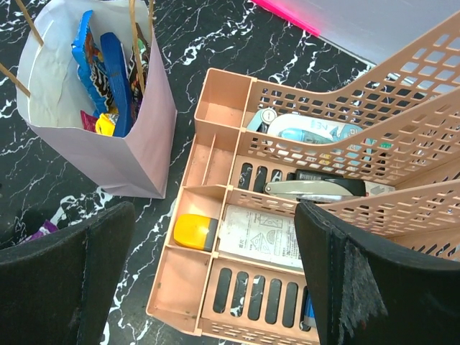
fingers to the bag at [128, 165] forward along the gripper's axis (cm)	10.9
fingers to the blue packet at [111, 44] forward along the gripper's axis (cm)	21.1
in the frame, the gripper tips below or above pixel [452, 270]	above
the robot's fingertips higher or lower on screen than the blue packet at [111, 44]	lower
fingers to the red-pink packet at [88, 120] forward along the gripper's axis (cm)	19.1
